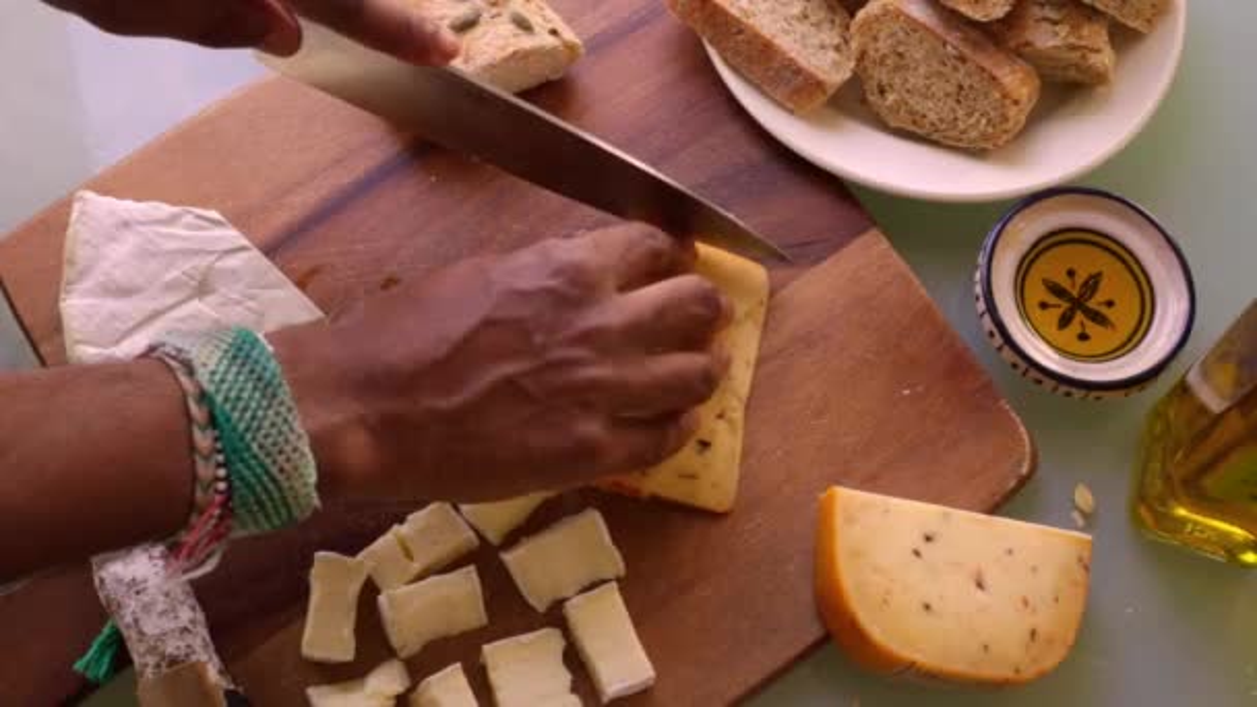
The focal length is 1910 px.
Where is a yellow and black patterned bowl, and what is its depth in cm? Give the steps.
Location: (1084, 294)
Endpoints: (991, 230), (1177, 354)
Apparent span = √((1177 - 991)² + (354 - 230)²) = 224 px
Actual span ≈ 8.8 cm
Distance = focal length · actual span / apparent span = 1910 · 8.8 / 224 = 75.0 cm
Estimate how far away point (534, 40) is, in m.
0.756
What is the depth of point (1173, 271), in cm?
74.9
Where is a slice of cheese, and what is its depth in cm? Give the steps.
Location: (947, 590)
Endpoints: (817, 563), (1082, 617)
Apparent span = √((1082 - 817)² + (617 - 563)²) = 270 px
Actual span ≈ 10.0 cm
Distance = focal length · actual span / apparent span = 1910 · 10.0 / 270 = 70.7 cm
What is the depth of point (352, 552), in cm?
71.6
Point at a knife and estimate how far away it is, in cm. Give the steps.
Location: (511, 139)
Endpoints: (259, 56), (788, 259)
Apparent span = √((788 - 259)² + (259 - 56)²) = 567 px
Actual span ≈ 21.0 cm
Distance = focal length · actual span / apparent span = 1910 · 21.0 / 567 = 70.7 cm
